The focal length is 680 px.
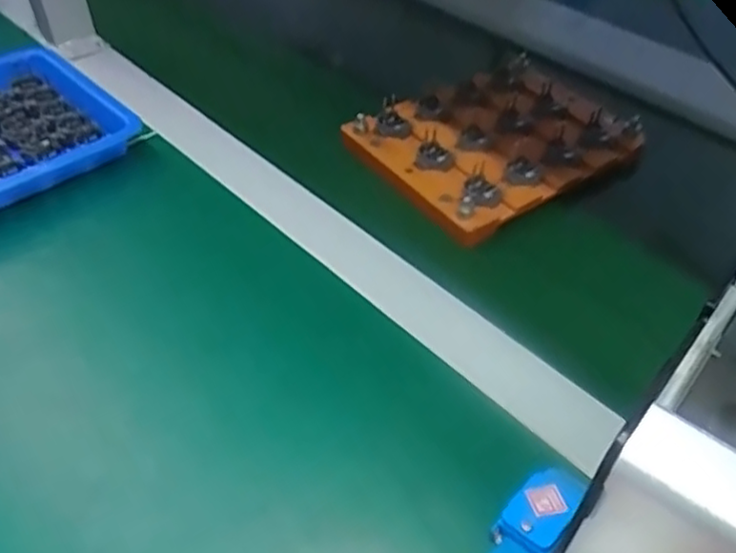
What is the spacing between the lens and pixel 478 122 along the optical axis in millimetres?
530

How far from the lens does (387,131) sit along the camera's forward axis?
20.70 inches

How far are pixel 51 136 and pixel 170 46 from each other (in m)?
0.683

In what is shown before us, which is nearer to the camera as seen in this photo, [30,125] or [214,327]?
[214,327]

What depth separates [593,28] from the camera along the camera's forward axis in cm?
121.1

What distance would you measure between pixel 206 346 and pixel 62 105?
27.2 centimetres

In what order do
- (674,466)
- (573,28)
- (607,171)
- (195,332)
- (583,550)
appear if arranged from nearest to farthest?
(674,466)
(583,550)
(195,332)
(607,171)
(573,28)

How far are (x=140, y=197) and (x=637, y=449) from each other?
1.197 feet

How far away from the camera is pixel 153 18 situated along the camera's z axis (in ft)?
3.355

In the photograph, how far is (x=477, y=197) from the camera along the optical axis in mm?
465

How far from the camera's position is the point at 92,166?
0.476 metres

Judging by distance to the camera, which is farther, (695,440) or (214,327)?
(214,327)

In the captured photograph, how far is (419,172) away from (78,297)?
0.242 metres

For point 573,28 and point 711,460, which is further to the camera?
point 573,28

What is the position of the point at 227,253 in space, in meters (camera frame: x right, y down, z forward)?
(-0.084, -0.014, 0.410)

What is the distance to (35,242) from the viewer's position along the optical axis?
43.6 cm

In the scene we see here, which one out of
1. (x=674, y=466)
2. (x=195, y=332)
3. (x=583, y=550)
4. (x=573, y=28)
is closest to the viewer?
(x=674, y=466)

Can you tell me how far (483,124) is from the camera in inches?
20.92

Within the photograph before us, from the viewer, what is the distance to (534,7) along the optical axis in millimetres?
1178

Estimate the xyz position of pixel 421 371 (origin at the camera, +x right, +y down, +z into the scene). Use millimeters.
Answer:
(32, 57, 411)

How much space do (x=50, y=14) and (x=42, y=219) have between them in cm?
26.7

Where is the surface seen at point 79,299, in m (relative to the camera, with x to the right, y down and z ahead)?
(-0.167, 0.013, 0.395)
